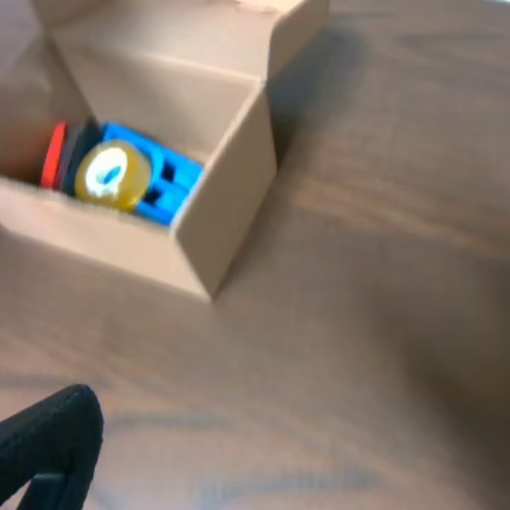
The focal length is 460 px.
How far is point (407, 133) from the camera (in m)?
0.428
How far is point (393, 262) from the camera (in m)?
0.362
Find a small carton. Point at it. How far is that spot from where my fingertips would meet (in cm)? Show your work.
Where the fingertips would meet: pixel (320, 421), depth ≈ 9.5 cm
Small carton: pixel (160, 65), depth ≈ 34.4 cm
Forward = object depth − fingertip depth = 34.4 − 9.5 = 24.9 cm
Right of the fingertips ≈ -12.1 cm
Down from the fingertips ≈ -17.5 cm
Straight-line distance = √(forward² + right² + down²) = √(24.9² + (-12.1)² + (-17.5)²) = 32.8 cm
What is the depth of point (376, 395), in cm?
31.3
